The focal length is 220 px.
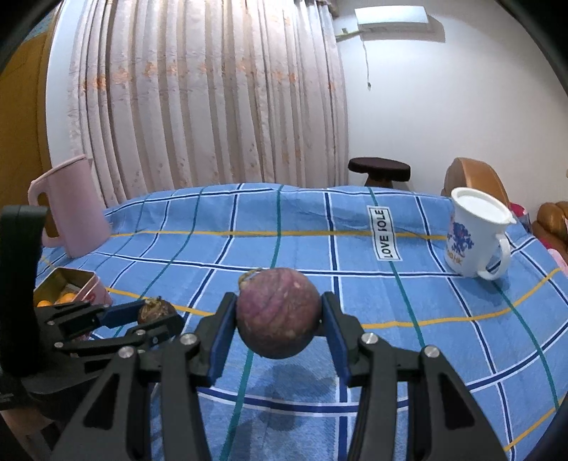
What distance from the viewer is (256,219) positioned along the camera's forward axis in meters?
0.34

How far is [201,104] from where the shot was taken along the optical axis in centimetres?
103.0

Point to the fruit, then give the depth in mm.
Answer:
(279, 312), 95 mm

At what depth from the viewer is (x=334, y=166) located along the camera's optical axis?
2207 mm

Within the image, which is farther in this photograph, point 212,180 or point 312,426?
point 212,180

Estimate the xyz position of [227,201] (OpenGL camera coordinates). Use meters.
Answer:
(-0.087, 0.073, -0.369)

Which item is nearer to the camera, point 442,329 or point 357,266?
point 442,329

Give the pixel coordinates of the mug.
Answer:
(471, 241)

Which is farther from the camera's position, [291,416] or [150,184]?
[150,184]

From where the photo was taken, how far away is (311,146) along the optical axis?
189.6cm

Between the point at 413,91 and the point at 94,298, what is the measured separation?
2675 millimetres

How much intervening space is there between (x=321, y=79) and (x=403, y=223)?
2.09 metres

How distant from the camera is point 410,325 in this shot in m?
0.17

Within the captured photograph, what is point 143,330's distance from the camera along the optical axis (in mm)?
120

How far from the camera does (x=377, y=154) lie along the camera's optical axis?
2.15 m

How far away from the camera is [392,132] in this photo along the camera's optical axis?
191.6cm

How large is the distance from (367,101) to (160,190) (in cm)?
225.5

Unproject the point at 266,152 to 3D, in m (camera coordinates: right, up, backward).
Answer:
(-0.075, 0.641, -1.452)

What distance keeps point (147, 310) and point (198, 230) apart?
0.726 feet
